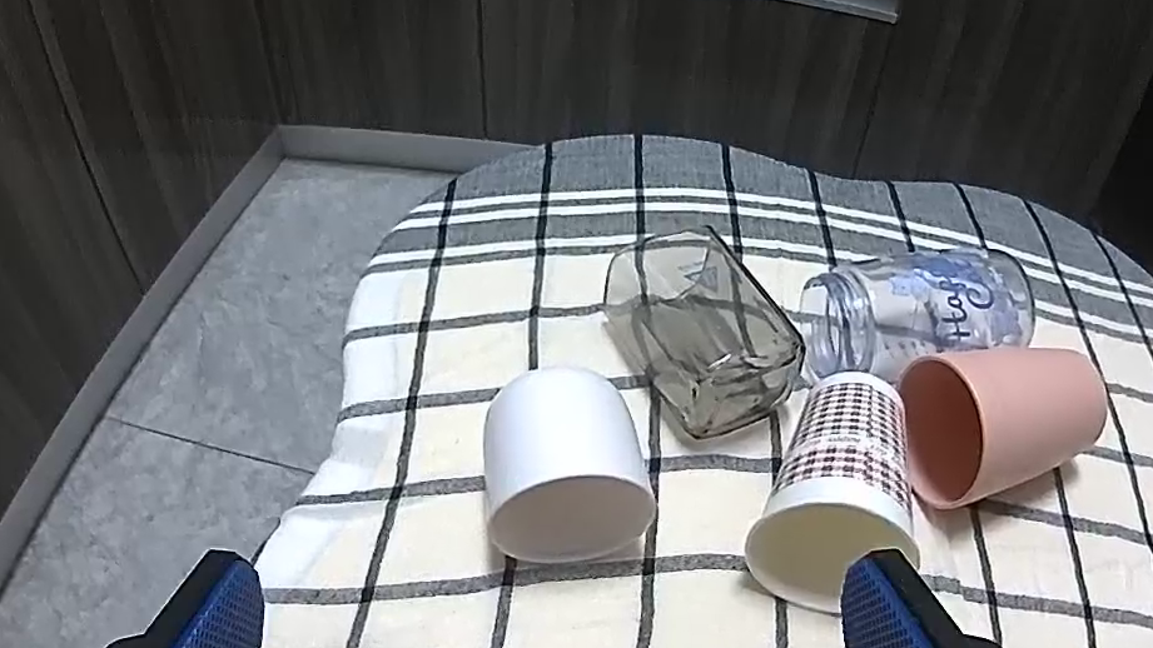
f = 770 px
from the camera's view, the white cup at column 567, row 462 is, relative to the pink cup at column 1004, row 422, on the left.
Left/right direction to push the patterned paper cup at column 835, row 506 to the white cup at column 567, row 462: left.
